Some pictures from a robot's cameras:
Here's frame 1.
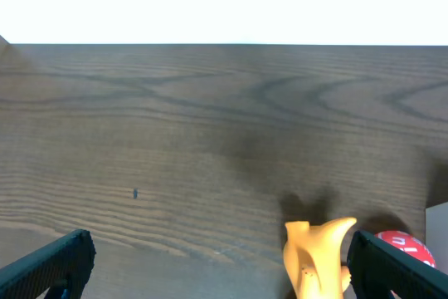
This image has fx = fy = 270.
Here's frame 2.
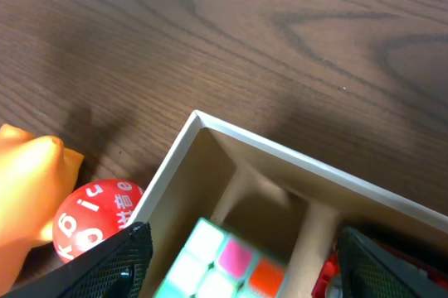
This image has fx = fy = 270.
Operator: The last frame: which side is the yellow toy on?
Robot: Left.
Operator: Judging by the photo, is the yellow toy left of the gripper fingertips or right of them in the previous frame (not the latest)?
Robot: Right.
